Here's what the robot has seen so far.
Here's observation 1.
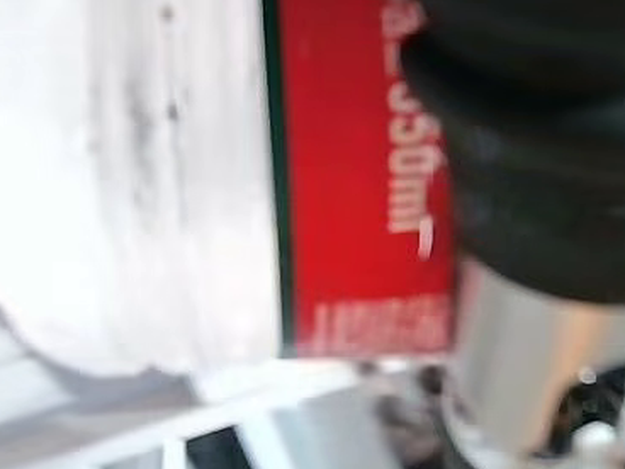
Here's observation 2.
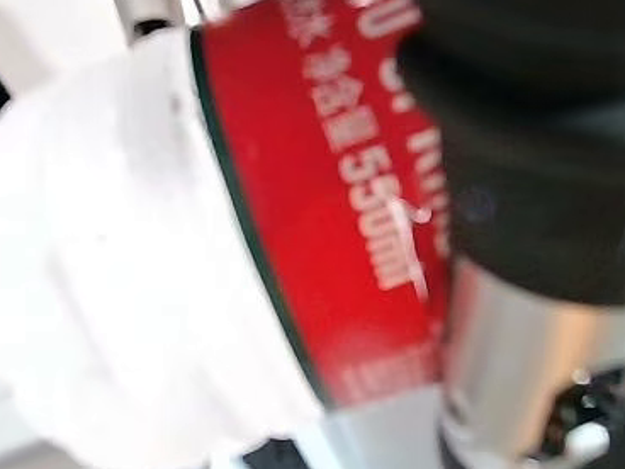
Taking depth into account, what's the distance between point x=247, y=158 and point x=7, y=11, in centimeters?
13.2
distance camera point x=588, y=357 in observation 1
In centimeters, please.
7.1
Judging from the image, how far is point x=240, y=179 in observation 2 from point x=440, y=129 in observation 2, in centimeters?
3.1
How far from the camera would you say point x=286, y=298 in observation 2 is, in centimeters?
8.1
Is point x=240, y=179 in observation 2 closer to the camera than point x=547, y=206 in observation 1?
No.
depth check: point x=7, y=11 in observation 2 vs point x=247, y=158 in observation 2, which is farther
point x=7, y=11 in observation 2
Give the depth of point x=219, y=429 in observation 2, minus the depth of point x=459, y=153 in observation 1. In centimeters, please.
3.1
